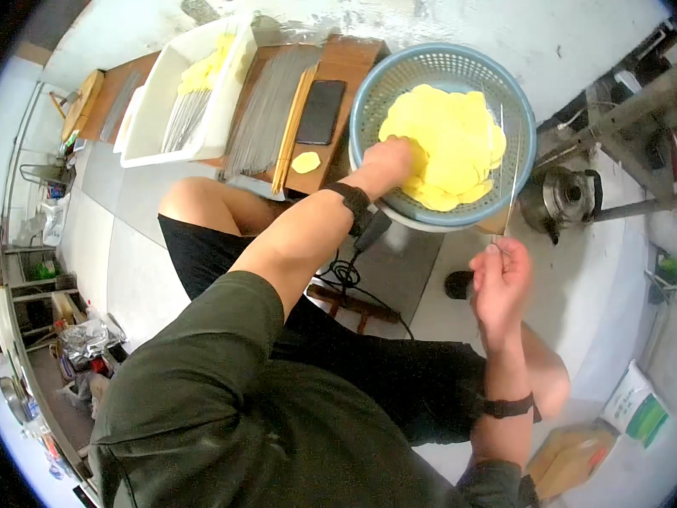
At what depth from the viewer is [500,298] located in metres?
0.259

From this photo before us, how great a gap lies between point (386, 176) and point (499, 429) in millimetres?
405

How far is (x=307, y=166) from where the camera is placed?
492 mm

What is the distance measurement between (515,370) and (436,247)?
0.529 m

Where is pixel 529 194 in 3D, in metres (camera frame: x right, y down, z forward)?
(0.554, -0.176, 0.594)

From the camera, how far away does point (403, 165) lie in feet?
1.288

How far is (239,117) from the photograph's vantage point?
1.713 ft

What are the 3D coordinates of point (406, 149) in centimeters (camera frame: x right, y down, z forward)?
(11.3, -17.9, 40.8)

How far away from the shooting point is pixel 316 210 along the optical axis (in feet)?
0.980

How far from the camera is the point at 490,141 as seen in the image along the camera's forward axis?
405 millimetres

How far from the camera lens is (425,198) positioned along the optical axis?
0.469 meters

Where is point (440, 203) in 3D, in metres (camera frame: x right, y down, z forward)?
(0.192, -0.096, 0.456)

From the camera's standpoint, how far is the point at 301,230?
28.6 cm

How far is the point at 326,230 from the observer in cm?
30.6
